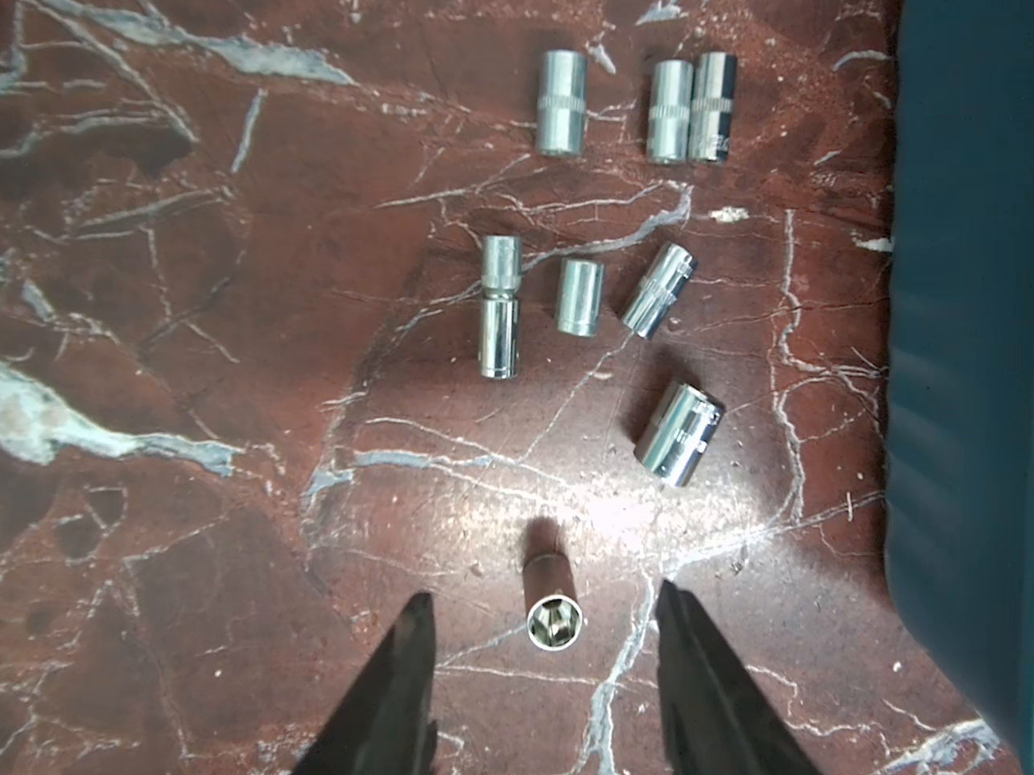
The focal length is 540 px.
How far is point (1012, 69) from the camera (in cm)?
10.9
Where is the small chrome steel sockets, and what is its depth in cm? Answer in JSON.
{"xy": [578, 296], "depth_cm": 14.6}
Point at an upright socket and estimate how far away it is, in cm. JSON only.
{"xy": [556, 617], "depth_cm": 14.9}
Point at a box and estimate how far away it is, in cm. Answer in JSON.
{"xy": [1012, 330], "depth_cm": 11.2}
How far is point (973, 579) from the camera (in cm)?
12.9
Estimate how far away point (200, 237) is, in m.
0.14
